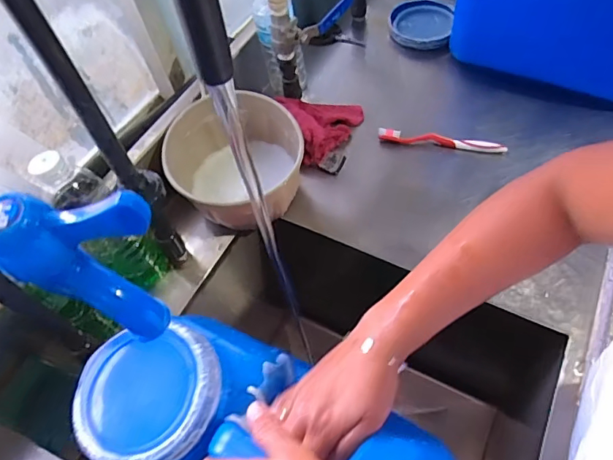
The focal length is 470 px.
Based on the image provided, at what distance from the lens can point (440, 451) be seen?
388 mm

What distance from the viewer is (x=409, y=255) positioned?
23.69 inches

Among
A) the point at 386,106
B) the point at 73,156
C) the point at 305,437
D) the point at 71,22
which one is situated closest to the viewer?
the point at 305,437

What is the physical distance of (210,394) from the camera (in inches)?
15.97

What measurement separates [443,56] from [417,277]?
20.47 inches

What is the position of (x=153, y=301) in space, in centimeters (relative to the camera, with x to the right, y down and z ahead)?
(-7.1, 3.3, 22.9)

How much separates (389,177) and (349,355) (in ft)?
1.096

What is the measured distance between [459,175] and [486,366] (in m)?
0.320

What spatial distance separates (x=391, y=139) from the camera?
0.692 metres

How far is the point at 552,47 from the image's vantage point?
26.09 inches

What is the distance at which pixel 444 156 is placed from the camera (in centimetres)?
68.0

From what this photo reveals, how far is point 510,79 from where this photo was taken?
73.1 centimetres

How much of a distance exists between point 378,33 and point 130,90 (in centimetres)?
43.1

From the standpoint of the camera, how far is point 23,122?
605 millimetres

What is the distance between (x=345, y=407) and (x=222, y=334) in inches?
5.89

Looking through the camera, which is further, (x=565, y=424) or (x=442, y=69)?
(x=442, y=69)

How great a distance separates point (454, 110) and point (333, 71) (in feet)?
0.713

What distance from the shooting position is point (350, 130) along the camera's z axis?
72.0cm

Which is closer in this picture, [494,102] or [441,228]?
[441,228]

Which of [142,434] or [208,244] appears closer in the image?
[142,434]

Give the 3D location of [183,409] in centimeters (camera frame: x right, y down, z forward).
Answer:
(-9.8, 14.6, 39.9)

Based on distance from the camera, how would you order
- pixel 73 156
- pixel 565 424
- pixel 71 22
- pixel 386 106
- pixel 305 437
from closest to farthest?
1. pixel 305 437
2. pixel 565 424
3. pixel 71 22
4. pixel 73 156
5. pixel 386 106

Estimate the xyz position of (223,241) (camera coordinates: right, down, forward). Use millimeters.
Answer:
(-109, 14, 649)
